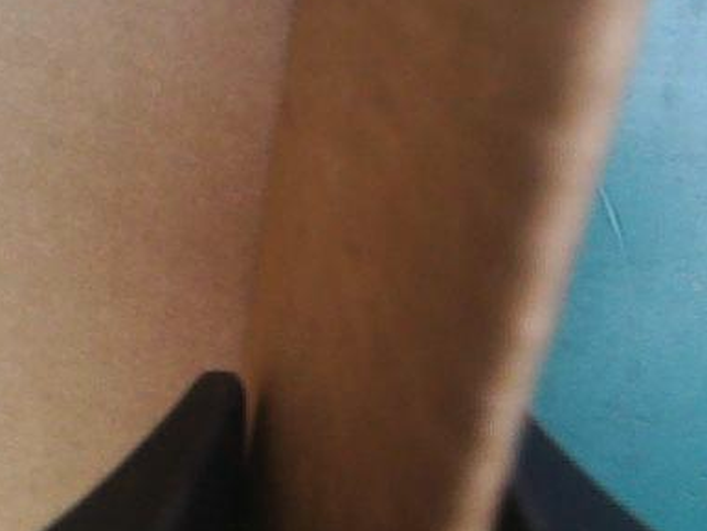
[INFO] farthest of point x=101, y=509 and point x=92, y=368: point x=92, y=368
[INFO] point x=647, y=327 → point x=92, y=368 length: 0.10 metres
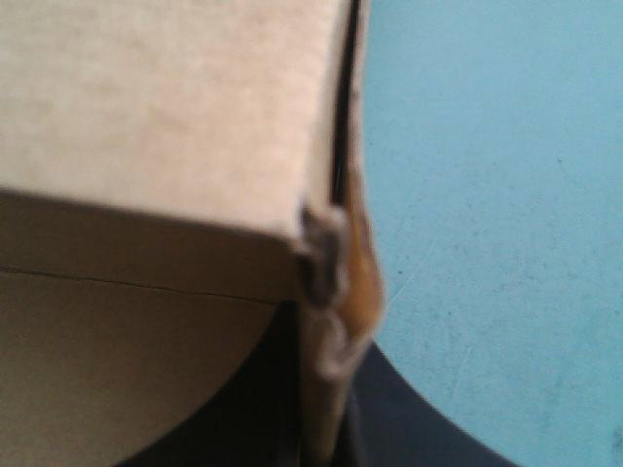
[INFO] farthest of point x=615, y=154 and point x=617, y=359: point x=615, y=154
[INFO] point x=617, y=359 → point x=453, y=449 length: 0.21 metres
